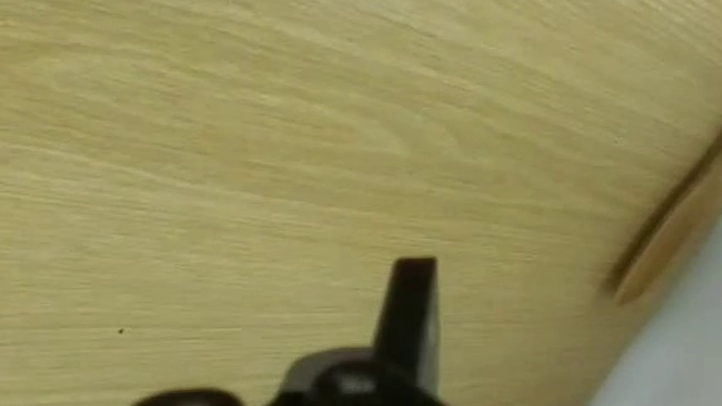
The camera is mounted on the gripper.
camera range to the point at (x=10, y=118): 37.1 cm
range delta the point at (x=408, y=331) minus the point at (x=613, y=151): -45.7 cm
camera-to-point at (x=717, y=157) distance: 65.2 cm
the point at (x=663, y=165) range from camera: 62.7 cm
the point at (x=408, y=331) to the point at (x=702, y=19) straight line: 49.0 cm
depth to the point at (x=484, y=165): 52.6 cm
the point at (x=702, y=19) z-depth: 55.4 cm
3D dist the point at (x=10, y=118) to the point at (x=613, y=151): 36.4 cm
